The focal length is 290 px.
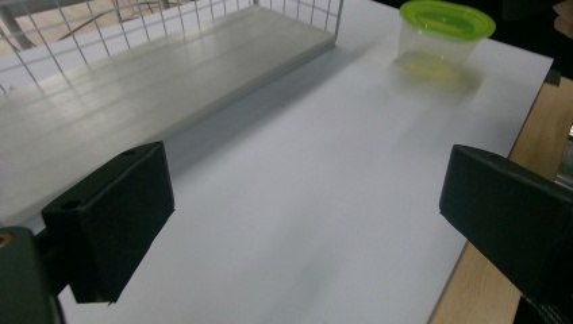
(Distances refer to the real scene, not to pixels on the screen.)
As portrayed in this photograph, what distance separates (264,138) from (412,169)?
0.14 metres

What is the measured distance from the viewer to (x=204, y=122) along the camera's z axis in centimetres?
28.4

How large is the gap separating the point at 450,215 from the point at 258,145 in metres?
0.20

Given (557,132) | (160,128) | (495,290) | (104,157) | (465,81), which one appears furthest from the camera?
(465,81)

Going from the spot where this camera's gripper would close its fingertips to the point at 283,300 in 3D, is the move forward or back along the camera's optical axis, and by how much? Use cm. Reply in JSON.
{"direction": "forward", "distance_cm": 6.6}

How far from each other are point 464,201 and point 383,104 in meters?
0.26

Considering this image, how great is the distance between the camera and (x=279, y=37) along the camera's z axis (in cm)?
38.5

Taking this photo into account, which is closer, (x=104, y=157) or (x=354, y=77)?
(x=104, y=157)

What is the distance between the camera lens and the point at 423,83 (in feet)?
1.16

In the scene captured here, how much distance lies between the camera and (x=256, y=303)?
17.6cm

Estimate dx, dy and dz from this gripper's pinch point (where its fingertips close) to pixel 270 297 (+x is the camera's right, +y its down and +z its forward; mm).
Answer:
(-19, 81, 67)

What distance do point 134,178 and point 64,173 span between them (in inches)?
7.43

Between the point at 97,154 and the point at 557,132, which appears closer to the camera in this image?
the point at 97,154

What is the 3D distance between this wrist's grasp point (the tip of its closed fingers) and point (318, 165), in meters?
0.14

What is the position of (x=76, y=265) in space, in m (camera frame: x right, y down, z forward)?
(-0.044, 0.022, 0.061)

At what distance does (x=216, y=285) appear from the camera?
18.1 cm

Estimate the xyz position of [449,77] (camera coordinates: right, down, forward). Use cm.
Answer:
(20.4, -10.6, 36.5)

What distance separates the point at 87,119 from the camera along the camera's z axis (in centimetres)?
25.7

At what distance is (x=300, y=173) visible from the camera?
0.25 m

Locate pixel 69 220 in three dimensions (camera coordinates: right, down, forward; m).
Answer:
(-0.043, 0.012, 0.058)

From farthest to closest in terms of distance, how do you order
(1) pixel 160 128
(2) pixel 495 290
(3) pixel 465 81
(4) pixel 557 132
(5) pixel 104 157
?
(3) pixel 465 81 → (4) pixel 557 132 → (1) pixel 160 128 → (5) pixel 104 157 → (2) pixel 495 290

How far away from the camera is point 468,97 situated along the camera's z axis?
0.34 metres

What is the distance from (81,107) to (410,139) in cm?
31.0

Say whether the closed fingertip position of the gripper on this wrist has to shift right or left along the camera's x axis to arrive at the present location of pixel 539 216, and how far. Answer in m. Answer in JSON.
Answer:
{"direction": "right", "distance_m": 0.041}

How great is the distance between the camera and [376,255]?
20.1 centimetres

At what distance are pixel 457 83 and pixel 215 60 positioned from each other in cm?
29.3

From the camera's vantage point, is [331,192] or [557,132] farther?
[557,132]
